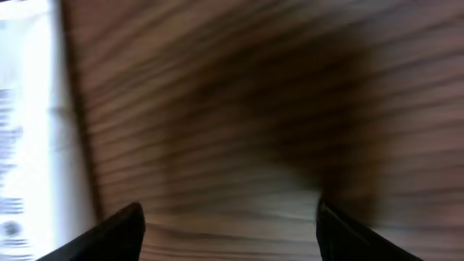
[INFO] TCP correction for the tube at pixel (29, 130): Left 103 millimeters, up 21 millimeters.
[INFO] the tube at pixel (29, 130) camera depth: 120 millimeters.
